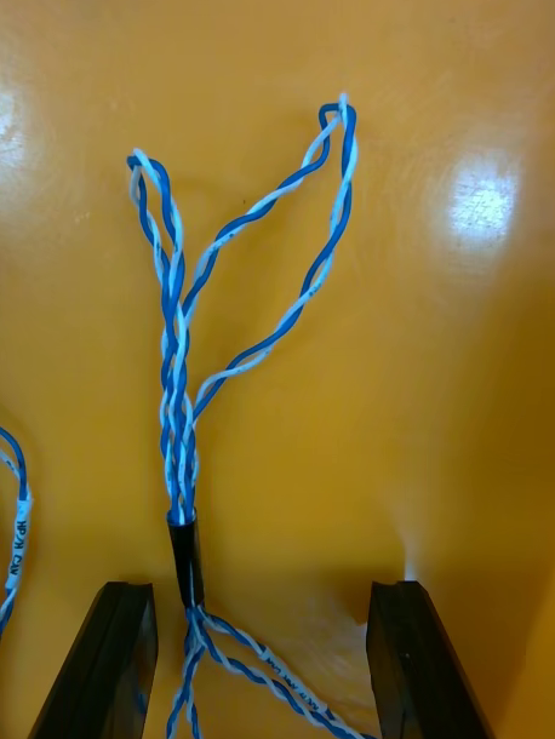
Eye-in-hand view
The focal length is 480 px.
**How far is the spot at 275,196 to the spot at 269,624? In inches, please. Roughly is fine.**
4 in

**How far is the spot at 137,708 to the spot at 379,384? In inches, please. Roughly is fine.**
3 in

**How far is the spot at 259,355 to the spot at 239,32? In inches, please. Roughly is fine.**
2 in

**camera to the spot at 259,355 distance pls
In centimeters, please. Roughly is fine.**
9 cm

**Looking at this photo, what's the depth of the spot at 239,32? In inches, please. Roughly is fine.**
3 in

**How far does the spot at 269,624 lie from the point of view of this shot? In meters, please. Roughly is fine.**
0.11 m

